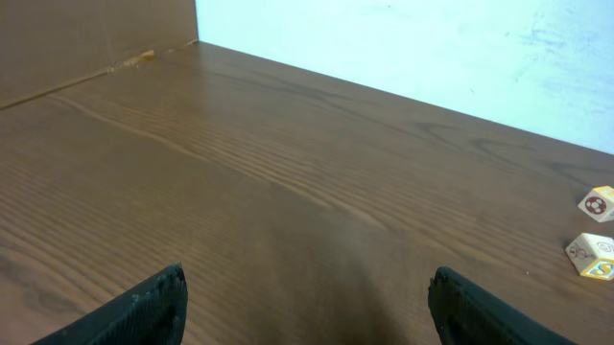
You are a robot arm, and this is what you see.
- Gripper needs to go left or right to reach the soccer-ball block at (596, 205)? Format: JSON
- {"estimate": "right"}
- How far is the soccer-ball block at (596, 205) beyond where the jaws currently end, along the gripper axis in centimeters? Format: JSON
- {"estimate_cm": 24.4}
